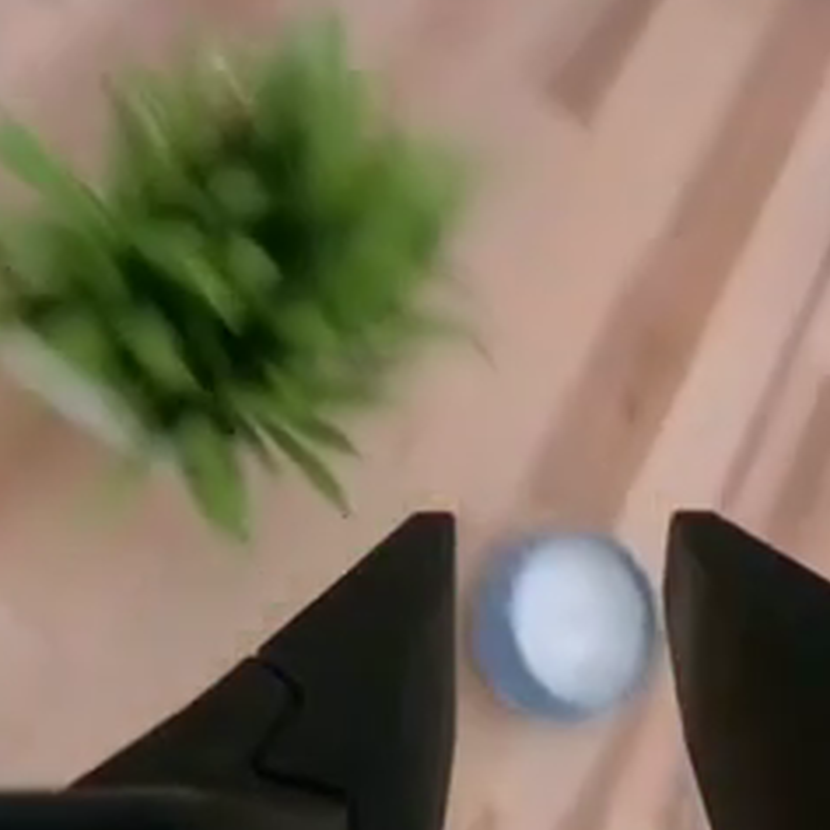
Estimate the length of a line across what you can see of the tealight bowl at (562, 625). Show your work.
Actual span ≈ 6.0 cm
Opposite edges: (563, 534), (563, 719)
Apparent span = 719 − 534 = 185 px
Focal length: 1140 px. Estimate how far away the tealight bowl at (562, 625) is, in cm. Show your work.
Depth = focal length × actual span ÷ apparent span = 1140 × 6.0 ÷ 185 = 37.0 cm
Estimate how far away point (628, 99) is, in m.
0.501
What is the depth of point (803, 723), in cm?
7.4
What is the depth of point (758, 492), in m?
0.469
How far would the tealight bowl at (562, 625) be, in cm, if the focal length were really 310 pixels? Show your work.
Depth = focal length × actual span ÷ apparent span = 310 × 6.0 ÷ 185 = 10.1 cm
